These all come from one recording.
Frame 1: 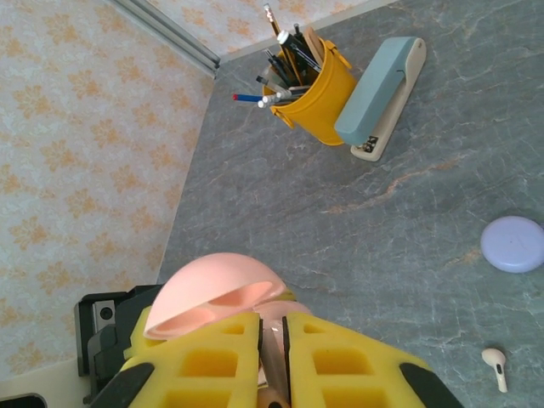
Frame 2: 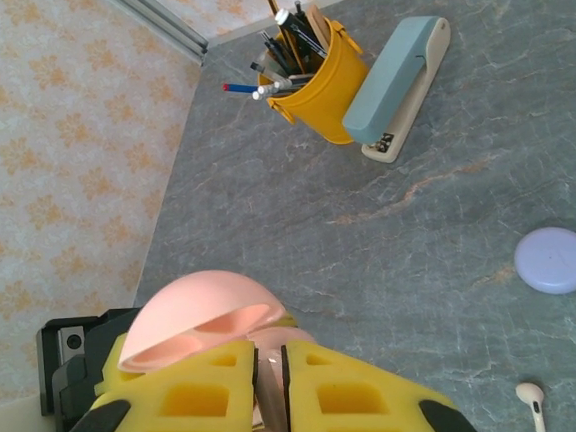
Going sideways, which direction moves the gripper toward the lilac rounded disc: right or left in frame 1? right
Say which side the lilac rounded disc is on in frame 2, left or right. right
